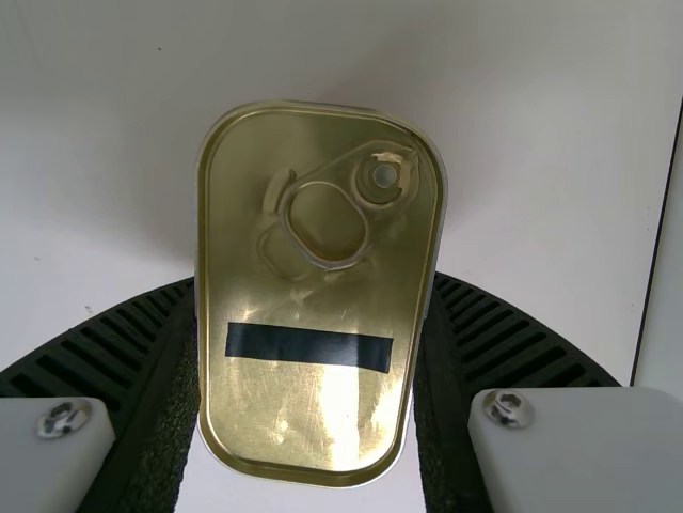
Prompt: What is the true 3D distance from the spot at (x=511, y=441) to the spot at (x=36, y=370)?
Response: About 80 mm.

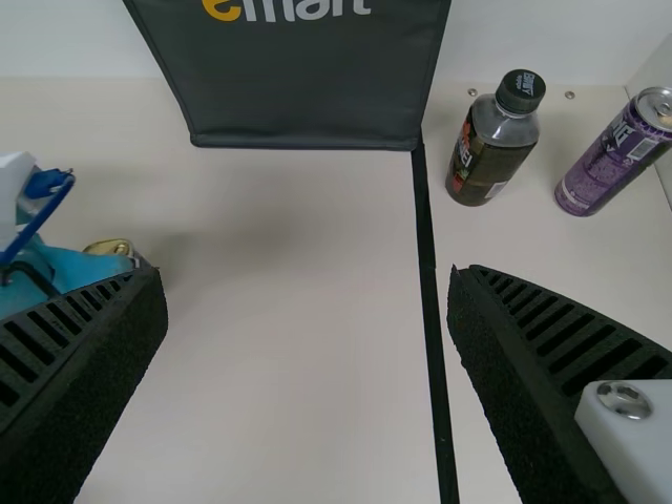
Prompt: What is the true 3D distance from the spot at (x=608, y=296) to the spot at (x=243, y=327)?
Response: About 413 mm.

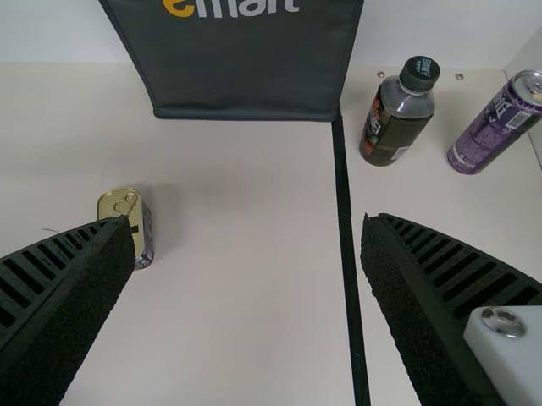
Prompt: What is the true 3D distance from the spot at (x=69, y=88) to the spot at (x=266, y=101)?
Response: About 345 mm.

